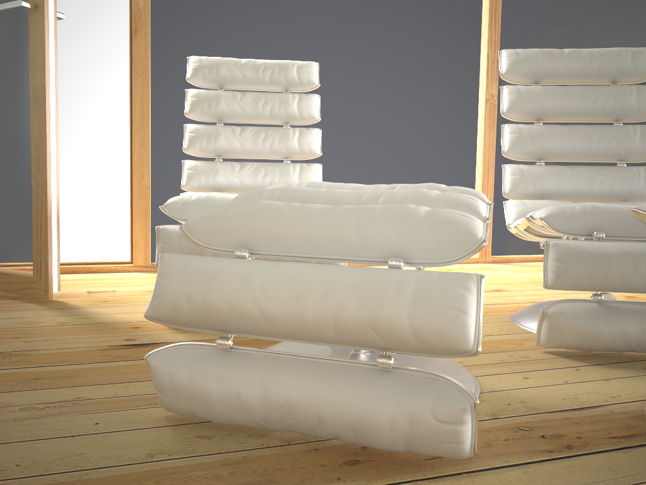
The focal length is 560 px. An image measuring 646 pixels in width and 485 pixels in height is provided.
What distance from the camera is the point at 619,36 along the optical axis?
11.2ft

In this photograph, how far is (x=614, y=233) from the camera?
1.45 meters

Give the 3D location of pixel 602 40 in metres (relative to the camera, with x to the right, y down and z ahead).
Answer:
(1.69, -1.12, 3.38)

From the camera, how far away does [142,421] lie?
1002mm

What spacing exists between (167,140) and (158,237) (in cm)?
116

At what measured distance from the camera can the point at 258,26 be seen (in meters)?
2.76

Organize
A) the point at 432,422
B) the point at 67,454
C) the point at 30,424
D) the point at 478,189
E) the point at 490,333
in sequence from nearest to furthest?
the point at 432,422, the point at 67,454, the point at 30,424, the point at 490,333, the point at 478,189

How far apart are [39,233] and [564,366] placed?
1.70 meters

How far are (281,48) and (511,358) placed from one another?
1969 mm

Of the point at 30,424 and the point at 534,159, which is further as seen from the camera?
the point at 534,159

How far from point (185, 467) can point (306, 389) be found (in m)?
0.21

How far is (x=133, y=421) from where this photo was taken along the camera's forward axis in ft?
3.29

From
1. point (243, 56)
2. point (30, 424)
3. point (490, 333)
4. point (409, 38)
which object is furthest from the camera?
point (409, 38)

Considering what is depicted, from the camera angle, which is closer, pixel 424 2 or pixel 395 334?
pixel 395 334

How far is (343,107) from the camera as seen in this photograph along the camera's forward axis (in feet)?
9.59

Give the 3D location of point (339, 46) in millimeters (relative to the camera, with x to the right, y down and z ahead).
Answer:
(86, -927, 2893)

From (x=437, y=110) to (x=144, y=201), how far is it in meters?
1.63

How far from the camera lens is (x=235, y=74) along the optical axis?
2359mm

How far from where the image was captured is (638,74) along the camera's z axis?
2068mm

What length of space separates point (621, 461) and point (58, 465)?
874 millimetres

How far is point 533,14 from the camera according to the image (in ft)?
10.6

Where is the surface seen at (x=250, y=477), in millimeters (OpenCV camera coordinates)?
(-107, 368, 820)
